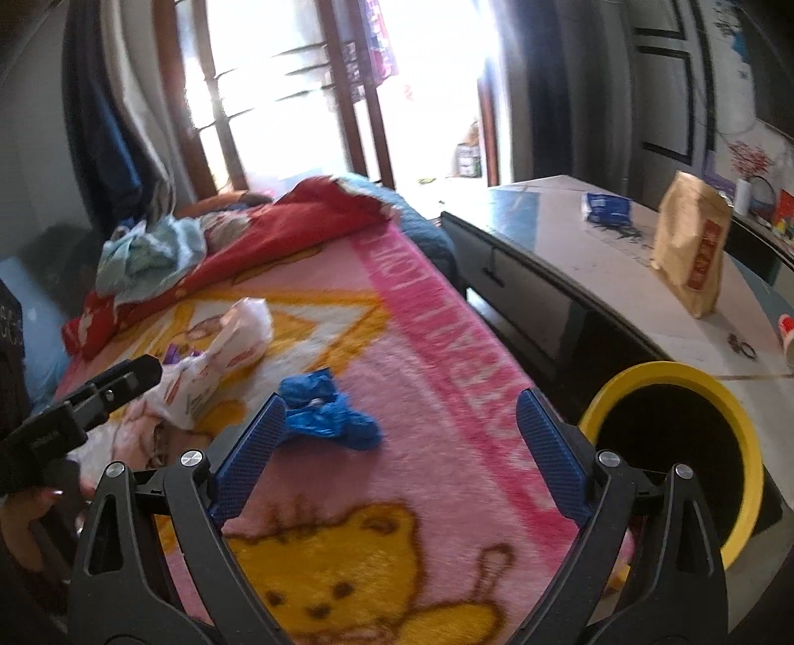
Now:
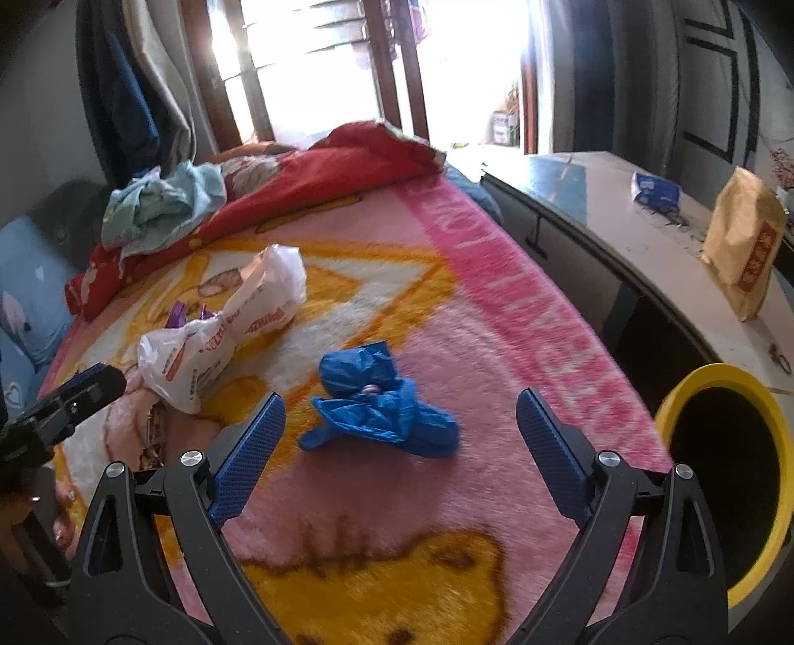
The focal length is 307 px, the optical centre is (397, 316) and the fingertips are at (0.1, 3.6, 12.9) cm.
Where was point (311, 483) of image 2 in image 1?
[276, 473]
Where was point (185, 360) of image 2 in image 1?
[181, 388]
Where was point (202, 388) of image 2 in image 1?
[195, 410]
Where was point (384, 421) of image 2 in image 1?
[324, 422]
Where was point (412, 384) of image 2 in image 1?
[345, 397]
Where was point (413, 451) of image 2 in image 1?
[348, 445]
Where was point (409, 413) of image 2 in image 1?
[341, 416]
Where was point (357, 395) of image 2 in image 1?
[306, 406]
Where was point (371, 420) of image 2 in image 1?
[315, 423]
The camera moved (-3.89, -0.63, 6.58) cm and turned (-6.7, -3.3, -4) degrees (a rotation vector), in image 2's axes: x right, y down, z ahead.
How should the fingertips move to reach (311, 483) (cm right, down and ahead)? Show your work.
Match in image 1: (276, 473)
Lens distortion: too large to triangulate
Depth ≈ 15.5 cm
Right of the camera ≈ -5.0 cm
Down from the camera ≈ 9.8 cm
From the fingertips = (right, down, depth) − fingertips = (-5.0, 9.8, 15.5) − (0.1, 3.6, 12.9) = (-5.1, 6.2, 2.6) cm
If I closed now, would that point be between the fingertips? no
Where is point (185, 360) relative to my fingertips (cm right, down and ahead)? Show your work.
Match in image 1: (181, 388)
Lens distortion: too large to triangulate
Depth ≈ 18.8 cm
Right of the camera ≈ -15.9 cm
Down from the camera ≈ 3.3 cm
From the fingertips = (right, down, depth) − fingertips = (-15.9, 3.3, 18.8) − (0.1, 3.6, 12.9) = (-16.0, -0.3, 5.9) cm
If I closed now, would that point be between the fingertips? no
